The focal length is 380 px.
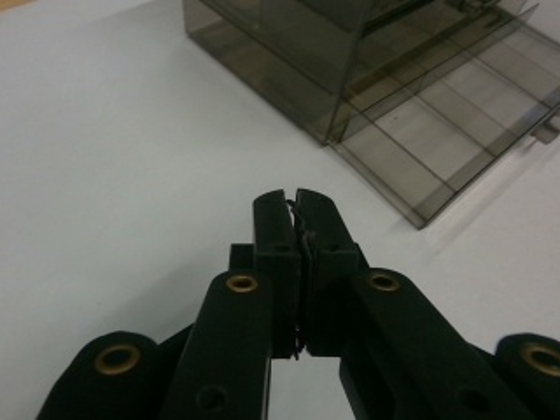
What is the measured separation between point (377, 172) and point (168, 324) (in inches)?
5.12

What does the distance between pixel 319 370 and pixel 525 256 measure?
12.3 cm

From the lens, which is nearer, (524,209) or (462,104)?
(524,209)

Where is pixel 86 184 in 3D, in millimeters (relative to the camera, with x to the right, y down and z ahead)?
(-99, -13, 187)

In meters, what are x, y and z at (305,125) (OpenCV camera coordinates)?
(0.014, -0.049, 0.219)

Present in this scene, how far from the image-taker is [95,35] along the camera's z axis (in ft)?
0.82

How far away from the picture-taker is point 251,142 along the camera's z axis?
21.6 cm

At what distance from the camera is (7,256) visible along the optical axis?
162 millimetres

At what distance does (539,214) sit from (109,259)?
22.3cm

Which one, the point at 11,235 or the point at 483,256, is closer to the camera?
the point at 11,235

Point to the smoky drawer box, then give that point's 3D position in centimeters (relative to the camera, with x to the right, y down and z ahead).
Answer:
(408, 97), at (8.2, -7.2, 24.8)

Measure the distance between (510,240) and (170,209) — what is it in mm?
173

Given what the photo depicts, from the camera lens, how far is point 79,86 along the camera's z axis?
0.22 meters

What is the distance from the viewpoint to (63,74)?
0.744ft

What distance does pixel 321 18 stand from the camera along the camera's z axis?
0.17 m

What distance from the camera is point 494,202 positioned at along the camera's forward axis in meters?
0.21

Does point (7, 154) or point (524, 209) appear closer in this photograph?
point (7, 154)

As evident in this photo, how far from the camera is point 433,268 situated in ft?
0.61
